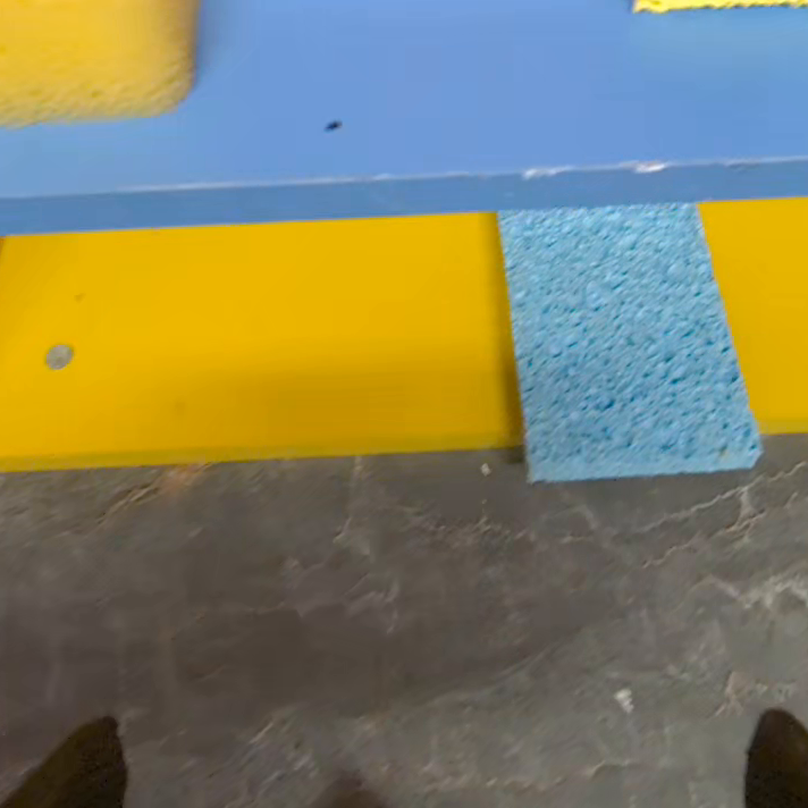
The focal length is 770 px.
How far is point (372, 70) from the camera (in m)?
0.161
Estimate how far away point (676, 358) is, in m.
0.260
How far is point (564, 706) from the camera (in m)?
0.236
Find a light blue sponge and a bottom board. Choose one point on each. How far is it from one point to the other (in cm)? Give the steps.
Light blue sponge: pixel (619, 323), depth ≈ 26.7 cm
Bottom board: pixel (294, 338), depth ≈ 28.2 cm
Offset in the image plane ≈ 11.6 cm
Depth offset = 28.2 − 26.7 = 1.5 cm
Distance = √(offset in the image plane² + depth offset²) = √(11.6² + 1.5²) = 11.7 cm
